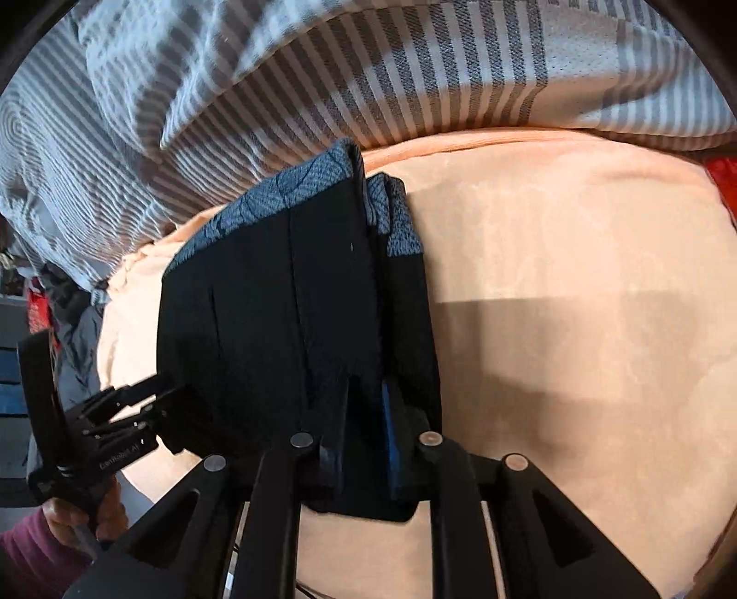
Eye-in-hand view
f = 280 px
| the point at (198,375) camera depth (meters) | 0.20 |
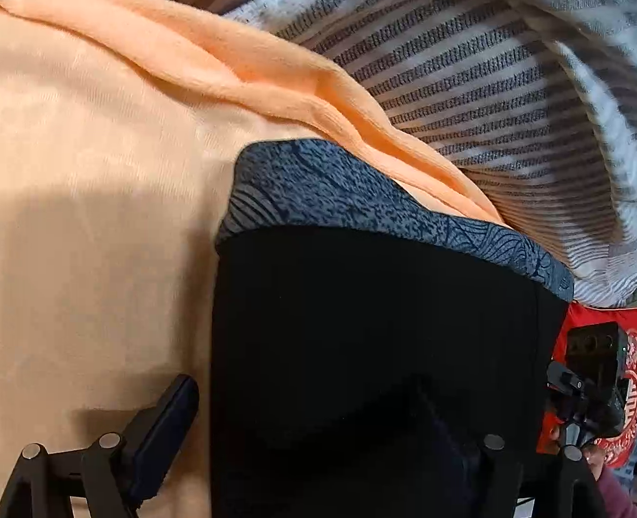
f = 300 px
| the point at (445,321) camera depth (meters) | 0.12 |
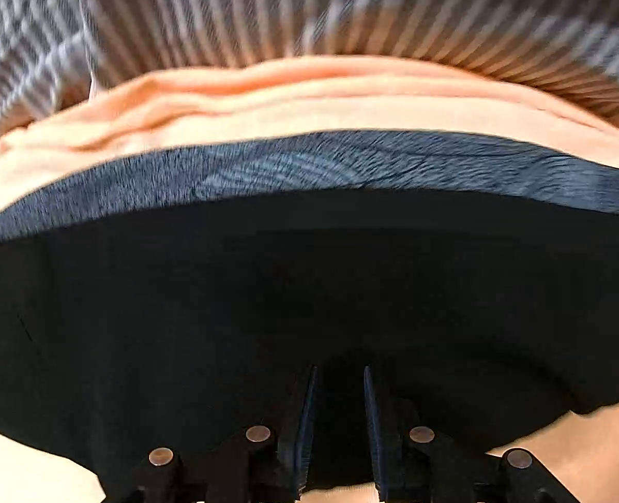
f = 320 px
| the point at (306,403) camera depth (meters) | 0.09 |
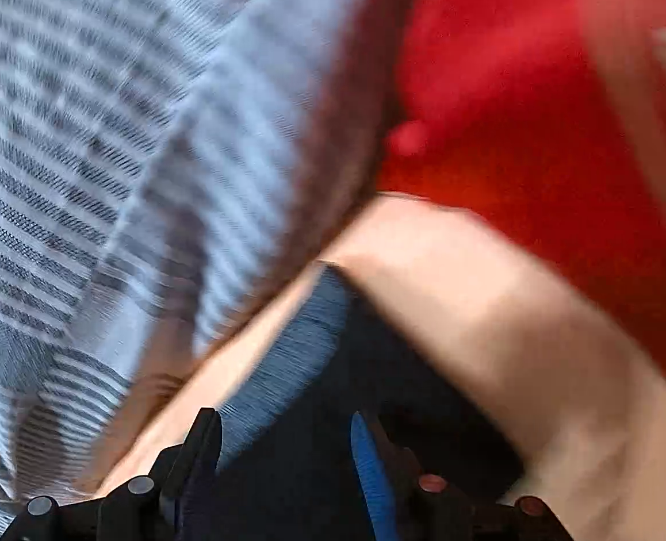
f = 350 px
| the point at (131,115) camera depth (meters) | 0.13 |
